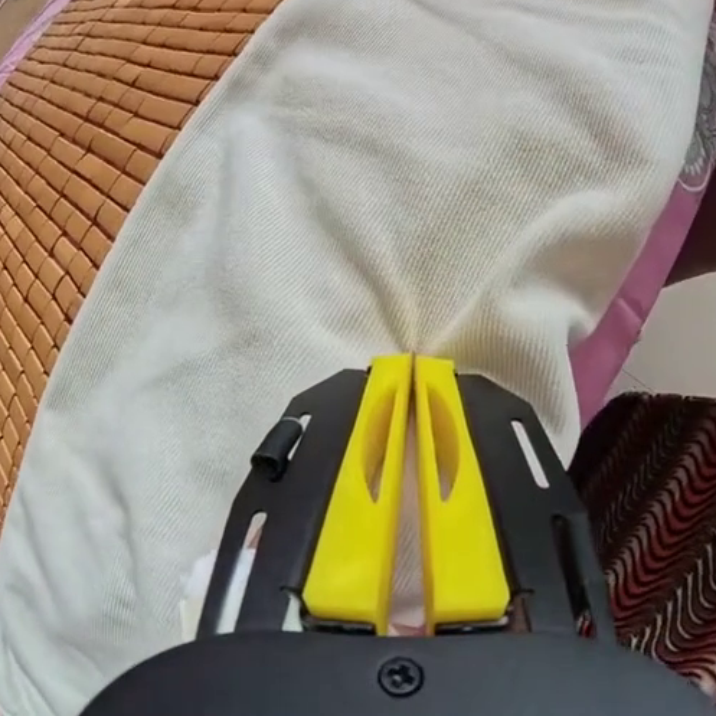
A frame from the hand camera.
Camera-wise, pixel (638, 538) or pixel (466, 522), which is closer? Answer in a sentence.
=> From the camera's viewpoint, the closer of pixel (638, 538) and pixel (466, 522) is pixel (466, 522).
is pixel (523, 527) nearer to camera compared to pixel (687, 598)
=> yes
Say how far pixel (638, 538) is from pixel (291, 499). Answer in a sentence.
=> The segment joining pixel (638, 538) and pixel (291, 499) has a length of 35.8 centimetres.
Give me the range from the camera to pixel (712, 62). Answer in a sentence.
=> From the look of it, pixel (712, 62) is 15.7 centimetres from the camera.
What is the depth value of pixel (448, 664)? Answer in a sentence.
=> The estimated depth of pixel (448, 664) from the camera is 4.5 centimetres.
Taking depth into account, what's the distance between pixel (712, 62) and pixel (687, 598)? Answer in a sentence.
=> The vector from pixel (712, 62) to pixel (687, 598) has a length of 37.5 centimetres.
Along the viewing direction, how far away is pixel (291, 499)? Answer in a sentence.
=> Seen from the camera, pixel (291, 499) lies at a depth of 7.9 centimetres.
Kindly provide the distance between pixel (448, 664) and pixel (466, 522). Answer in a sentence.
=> The estimated distance from pixel (466, 522) to pixel (448, 664) is 3.0 centimetres.
